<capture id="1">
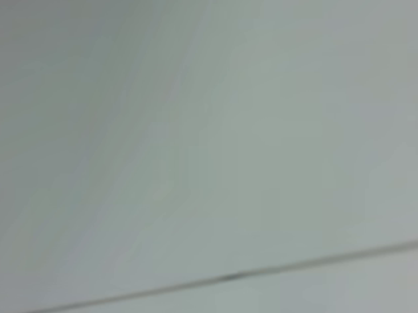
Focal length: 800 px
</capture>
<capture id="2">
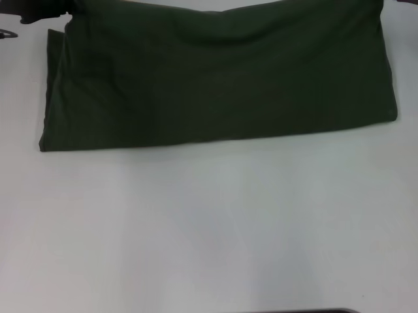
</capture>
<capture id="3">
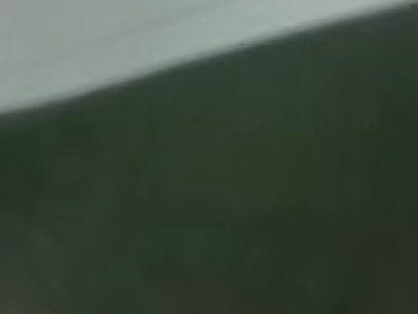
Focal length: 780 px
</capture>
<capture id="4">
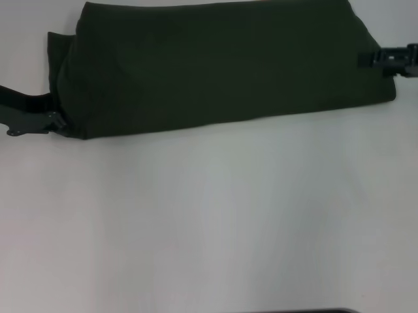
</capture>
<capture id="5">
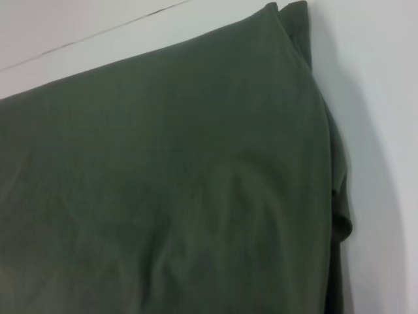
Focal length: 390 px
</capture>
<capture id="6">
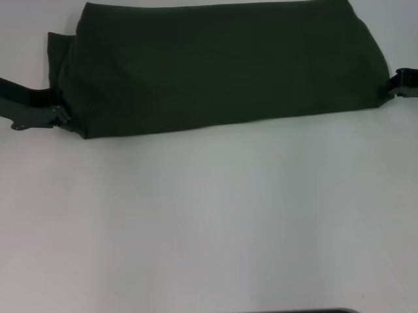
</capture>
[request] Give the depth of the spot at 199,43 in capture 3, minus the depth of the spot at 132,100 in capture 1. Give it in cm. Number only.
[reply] -11.8
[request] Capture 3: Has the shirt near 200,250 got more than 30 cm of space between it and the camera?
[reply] Yes.
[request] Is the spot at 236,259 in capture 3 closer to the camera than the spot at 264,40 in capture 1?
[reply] Yes.
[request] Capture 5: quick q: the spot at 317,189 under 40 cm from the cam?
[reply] Yes.
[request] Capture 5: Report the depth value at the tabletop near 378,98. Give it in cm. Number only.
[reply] 24.0
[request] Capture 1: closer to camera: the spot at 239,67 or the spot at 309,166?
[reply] spot at 309,166
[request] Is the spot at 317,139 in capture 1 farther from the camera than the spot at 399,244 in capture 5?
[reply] Yes.
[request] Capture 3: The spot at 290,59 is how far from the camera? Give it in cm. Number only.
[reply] 42.3
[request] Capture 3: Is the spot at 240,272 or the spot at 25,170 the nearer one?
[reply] spot at 240,272
